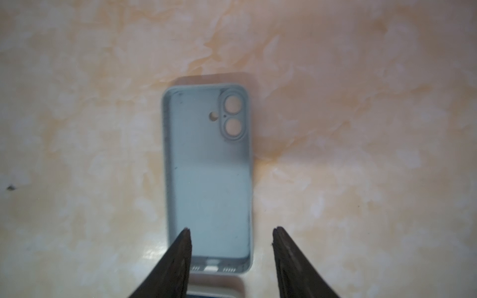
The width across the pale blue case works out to 75 mm.
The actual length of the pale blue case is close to 154 mm.
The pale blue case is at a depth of 143 mm.
